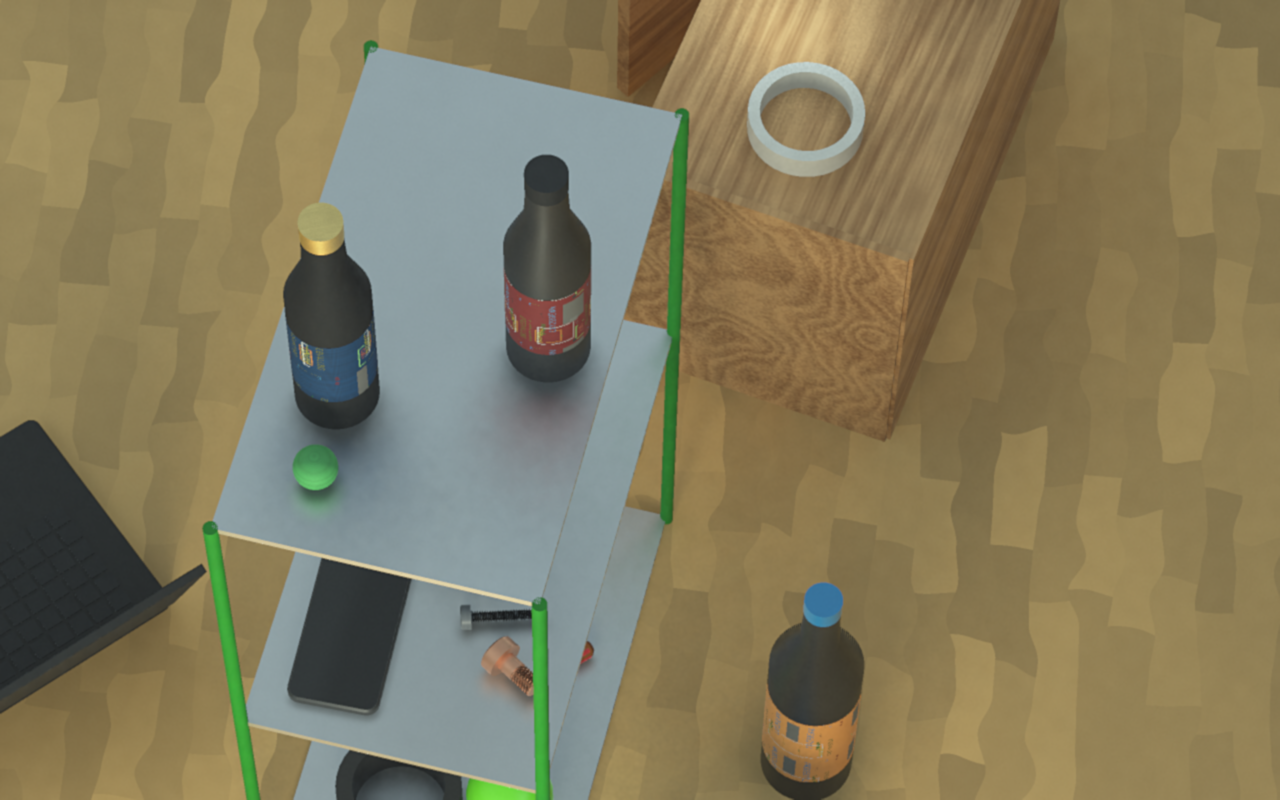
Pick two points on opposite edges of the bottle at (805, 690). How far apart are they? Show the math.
Real size ≈ 7.4 cm
Edge pixels: (767, 686), (860, 696)
Size in pixels = √((860 - 767)² + (696 - 686)²) = 94 px
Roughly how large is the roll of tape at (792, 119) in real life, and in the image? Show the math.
Real size ≈ 9.5 cm
Edge pixels: (747, 119), (864, 119)
Size in pixels = 864 - 747 = 117 px
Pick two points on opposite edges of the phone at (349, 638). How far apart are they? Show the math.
Real size ≈ 7.1 cm
Edge pixels: (303, 627), (393, 650)
Size in pixels = √((393 - 303)² + (650 - 627)²) = 93 px
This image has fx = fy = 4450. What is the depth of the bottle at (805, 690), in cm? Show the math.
Depth = focal length × real size / size in pixels = 4450 × 7.4 / 94 = 350.3 cm
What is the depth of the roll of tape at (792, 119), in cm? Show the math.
Depth = focal length × real size / size in pixels = 4450 × 9.5 / 117 = 361.3 cm
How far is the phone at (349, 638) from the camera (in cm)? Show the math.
Depth = focal length × real size / size in pixels = 4450 × 7.1 / 93 = 339.7 cm
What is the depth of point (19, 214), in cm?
392.9
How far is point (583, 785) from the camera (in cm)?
366.6
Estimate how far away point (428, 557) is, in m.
3.05
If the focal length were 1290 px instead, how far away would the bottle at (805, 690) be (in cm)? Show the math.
Depth = focal length × real size / size in pixels = 1290 × 7.4 / 94 = 101.6 cm
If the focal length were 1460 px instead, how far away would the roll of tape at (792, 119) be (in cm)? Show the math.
Depth = focal length × real size / size in pixels = 1460 × 9.5 / 117 = 118.5 cm
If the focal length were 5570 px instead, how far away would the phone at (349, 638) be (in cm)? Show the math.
Depth = focal length × real size / size in pixels = 5570 × 7.1 / 93 = 425.2 cm
